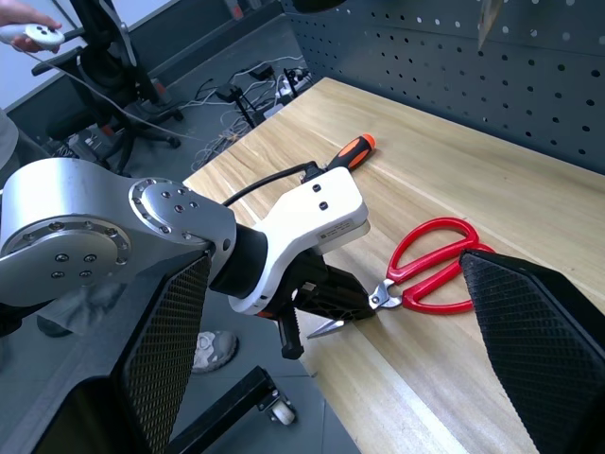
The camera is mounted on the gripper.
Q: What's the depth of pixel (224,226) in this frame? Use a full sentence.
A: The camera's distance to pixel (224,226) comes out to 0.221 metres.
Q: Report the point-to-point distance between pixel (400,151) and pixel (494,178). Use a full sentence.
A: The direct distance between pixel (400,151) and pixel (494,178) works out to 0.112 metres.
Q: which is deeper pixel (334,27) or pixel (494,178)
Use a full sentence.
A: Between pixel (334,27) and pixel (494,178), the more distant from the lens is pixel (334,27).
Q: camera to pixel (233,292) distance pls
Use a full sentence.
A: From where the picture was taken, pixel (233,292) is about 0.240 metres away.
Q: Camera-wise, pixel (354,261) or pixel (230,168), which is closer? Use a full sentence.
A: Comparing pixel (354,261) with pixel (230,168), the nearer to the camera is pixel (354,261).
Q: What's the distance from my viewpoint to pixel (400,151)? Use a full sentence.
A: The camera sees pixel (400,151) at a depth of 0.424 metres.
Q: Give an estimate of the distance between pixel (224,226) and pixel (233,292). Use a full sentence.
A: The 3D distance between pixel (224,226) and pixel (233,292) comes to 0.047 metres.
